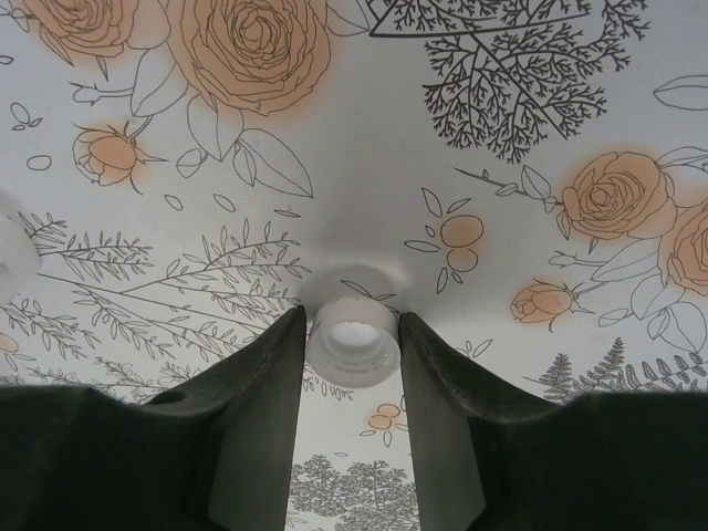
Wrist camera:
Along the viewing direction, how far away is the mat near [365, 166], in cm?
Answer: 12.1 centimetres.
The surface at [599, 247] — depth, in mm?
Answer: 130 millimetres.
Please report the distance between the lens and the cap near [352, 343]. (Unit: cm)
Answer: 14.6 centimetres.
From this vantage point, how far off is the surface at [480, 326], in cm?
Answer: 14.9 centimetres.
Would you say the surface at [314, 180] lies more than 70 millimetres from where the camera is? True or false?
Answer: True.
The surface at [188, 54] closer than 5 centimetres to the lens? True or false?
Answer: False.
